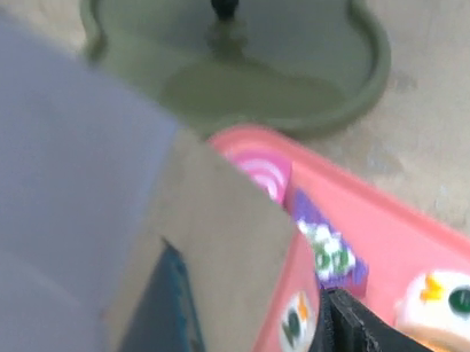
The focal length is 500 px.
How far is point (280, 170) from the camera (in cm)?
31.4
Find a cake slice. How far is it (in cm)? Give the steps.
Location: (341, 271)
Endpoints: (291, 212), (360, 295)
Size in pixels = √((360 − 291)² + (295 − 212)²) = 108 px
Physical size ≈ 6.3 cm
Distance from the camera = focal length × physical size ÷ size in pixels = 500 × 6.3 ÷ 108 = 29.2 cm
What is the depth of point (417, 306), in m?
0.261
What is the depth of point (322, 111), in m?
0.377
